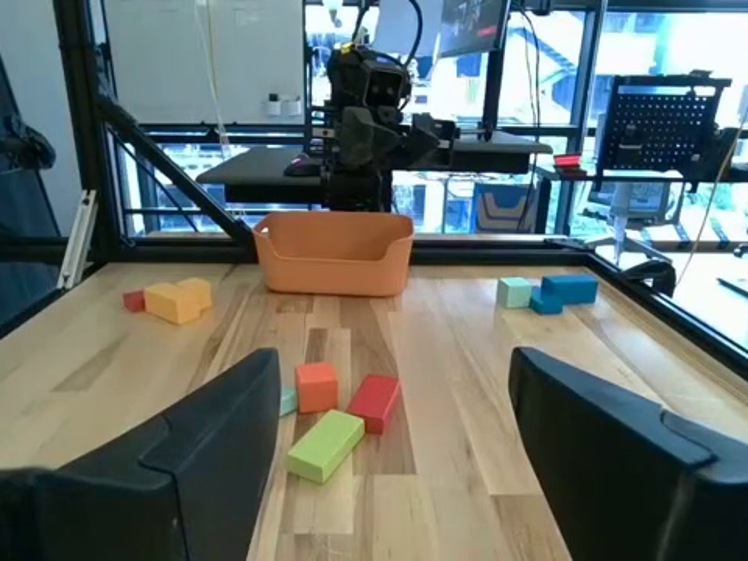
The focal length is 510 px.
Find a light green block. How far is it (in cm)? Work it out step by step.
Pixel: (324, 444)
Opposite edges: (299, 476), (350, 414)
Size in the image = √((350 − 299)² + (476 − 414)²) = 80 px
Actual size ≈ 5.9 cm
Depth = focal length × actual size ÷ size in the image = 510 × 5.9 ÷ 80 = 37.6 cm
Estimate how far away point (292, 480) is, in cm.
33.5
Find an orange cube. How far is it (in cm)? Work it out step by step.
Pixel: (315, 374)
Opposite edges: (296, 389), (337, 385)
Size in the image = √((337 − 296)² + (389 − 385)²) = 41 px
Actual size ≈ 3.2 cm
Depth = focal length × actual size ÷ size in the image = 510 × 3.2 ÷ 41 = 39.8 cm
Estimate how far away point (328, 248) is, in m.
0.743
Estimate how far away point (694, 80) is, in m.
2.122
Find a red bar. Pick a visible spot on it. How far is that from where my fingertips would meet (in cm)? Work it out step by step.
Where the fingertips would meet: pixel (403, 368), depth ≈ 10.9 cm
Red bar: pixel (377, 395), depth ≈ 40.7 cm
Forward = object depth − fingertip depth = 40.7 − 10.9 = 29.8 cm
Right of the fingertips ≈ 0.8 cm
Down from the fingertips ≈ 7.2 cm
Distance = √(forward² + right² + down²) = √(29.8² + 0.8² + 7.2²) = 30.7 cm
